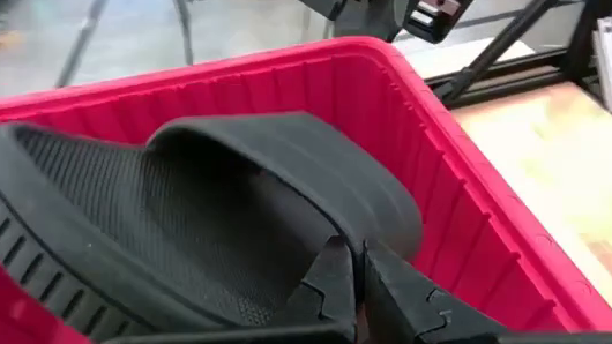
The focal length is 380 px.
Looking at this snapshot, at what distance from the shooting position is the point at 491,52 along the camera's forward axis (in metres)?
0.562

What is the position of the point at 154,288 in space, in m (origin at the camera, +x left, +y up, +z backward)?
(0.039, -0.030, -0.097)

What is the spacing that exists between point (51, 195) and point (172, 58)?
8.814 feet

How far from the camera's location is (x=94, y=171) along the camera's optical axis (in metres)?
0.121

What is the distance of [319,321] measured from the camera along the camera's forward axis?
0.059 metres

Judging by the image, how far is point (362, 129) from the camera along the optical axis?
420mm

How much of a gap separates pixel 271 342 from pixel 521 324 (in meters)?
0.241

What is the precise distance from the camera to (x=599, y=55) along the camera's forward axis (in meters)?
0.560

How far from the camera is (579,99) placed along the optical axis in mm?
581

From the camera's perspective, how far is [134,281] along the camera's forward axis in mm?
95

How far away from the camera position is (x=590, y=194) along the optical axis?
0.459 metres

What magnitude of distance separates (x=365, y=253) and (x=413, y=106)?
0.813 ft

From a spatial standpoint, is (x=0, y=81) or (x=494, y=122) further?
(x=0, y=81)

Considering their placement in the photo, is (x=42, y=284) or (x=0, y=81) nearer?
(x=42, y=284)

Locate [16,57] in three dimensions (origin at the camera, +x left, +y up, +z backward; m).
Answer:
(2.149, 0.853, -2.901)

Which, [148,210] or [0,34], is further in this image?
[0,34]

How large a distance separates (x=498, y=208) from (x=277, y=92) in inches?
9.47

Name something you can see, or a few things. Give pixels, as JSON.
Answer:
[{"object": "band", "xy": [325, 171]}]
